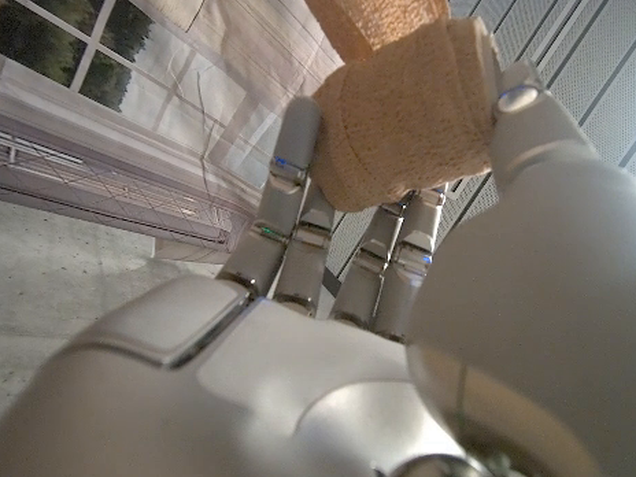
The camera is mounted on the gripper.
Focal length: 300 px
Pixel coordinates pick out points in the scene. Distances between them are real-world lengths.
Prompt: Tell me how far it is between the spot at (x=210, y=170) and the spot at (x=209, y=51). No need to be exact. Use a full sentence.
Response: From the spot at (x=210, y=170) to the spot at (x=209, y=51) it is 232 mm.

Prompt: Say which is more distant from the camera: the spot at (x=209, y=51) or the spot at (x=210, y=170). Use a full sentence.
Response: Of the pair the spot at (x=209, y=51) and the spot at (x=210, y=170), the one farther out is the spot at (x=210, y=170).

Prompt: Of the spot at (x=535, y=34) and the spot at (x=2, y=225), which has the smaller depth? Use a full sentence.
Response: Measured from the camera, the closer of the spot at (x=535, y=34) and the spot at (x=2, y=225) is the spot at (x=2, y=225).

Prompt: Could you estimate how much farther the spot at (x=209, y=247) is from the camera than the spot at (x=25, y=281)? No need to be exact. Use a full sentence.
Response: The spot at (x=209, y=247) sits deeper in the scene than the spot at (x=25, y=281), by 250 mm.

